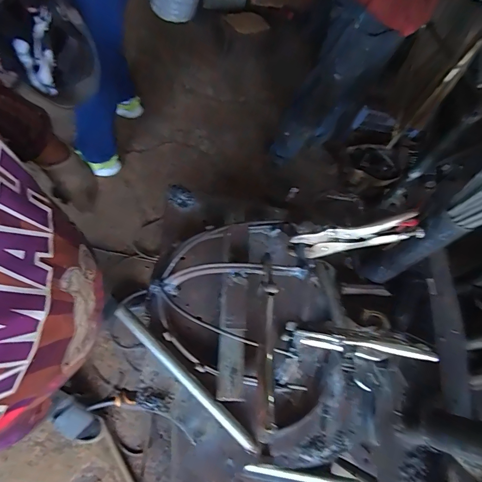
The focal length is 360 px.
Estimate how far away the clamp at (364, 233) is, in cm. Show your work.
Edge pixels: (292, 244), (418, 218)
Actual size ≈ 17.7 cm
Apparent size = √((418 − 292)² + (244 − 218)²) = 129 px
Depth = focal length × actual size ÷ apparent size = 360 × 17.7 ÷ 129 = 49.4 cm
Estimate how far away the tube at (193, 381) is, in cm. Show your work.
Edge pixels: (117, 308), (257, 452)
Actual size ≈ 26.0 cm
Apparent size = √((257 − 117)² + (452 − 308)²) = 201 px
Depth = focal length × actual size ÷ apparent size = 360 × 26.0 ÷ 201 = 46.6 cm
